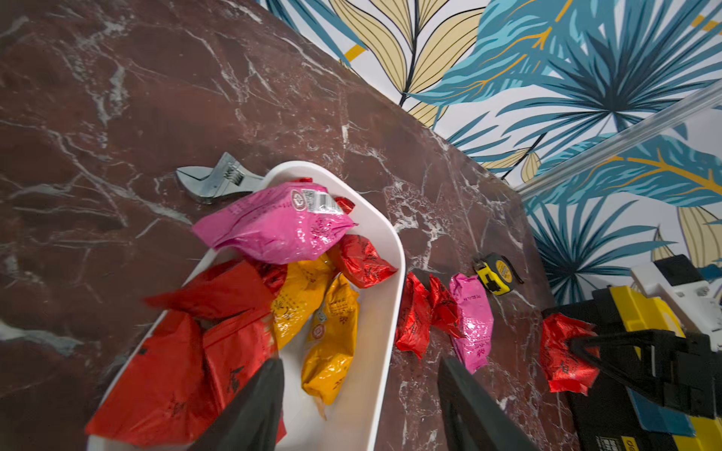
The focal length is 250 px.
How much more forward travel do the fingers need to be level with the pink bag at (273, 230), in inches? Round it. Just the number. -> 3
How far to the left or right of where the gripper is pointing is the pink bag, in inches? Round it. Just the number. Positive means right. -> -2
in the cam frame, jaws up or down toward the pink bag -> up
